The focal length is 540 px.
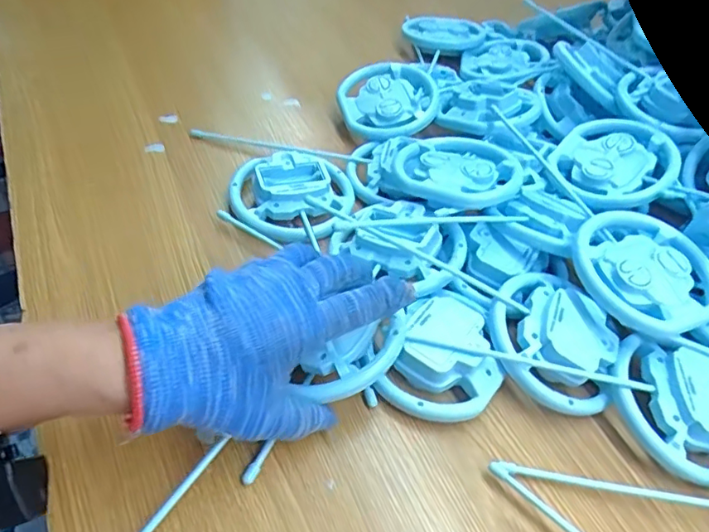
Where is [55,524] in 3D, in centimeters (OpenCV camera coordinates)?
(-15.5, 13.4, 28.2)

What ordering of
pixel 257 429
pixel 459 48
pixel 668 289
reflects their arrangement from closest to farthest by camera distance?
pixel 257 429
pixel 668 289
pixel 459 48

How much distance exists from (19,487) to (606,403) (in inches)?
13.57

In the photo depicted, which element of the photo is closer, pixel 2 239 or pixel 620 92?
pixel 620 92

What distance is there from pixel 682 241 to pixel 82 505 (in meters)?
0.440

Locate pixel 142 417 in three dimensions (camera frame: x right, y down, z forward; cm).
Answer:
(-10.0, 7.1, 25.6)

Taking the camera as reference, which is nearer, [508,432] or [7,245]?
[508,432]

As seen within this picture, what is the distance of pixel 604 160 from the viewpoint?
0.493m

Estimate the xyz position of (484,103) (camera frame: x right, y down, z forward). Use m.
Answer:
(0.131, -0.165, 0.551)

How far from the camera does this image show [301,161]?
498 mm

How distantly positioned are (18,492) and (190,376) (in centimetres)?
9.3

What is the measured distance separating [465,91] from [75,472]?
1.613 ft

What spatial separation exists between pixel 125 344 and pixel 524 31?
0.724 meters

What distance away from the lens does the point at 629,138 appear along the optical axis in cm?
50.7

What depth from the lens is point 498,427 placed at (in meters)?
0.356

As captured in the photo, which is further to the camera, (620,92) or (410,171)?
(620,92)

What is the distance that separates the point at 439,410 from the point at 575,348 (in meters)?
0.102

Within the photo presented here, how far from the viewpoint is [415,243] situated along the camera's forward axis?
1.349 feet

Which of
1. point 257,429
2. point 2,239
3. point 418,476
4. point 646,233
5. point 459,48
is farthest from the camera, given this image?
point 2,239

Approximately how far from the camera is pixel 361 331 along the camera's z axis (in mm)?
337

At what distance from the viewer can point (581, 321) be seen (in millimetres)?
378

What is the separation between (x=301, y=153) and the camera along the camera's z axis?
512mm

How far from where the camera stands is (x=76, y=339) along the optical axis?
0.835 ft
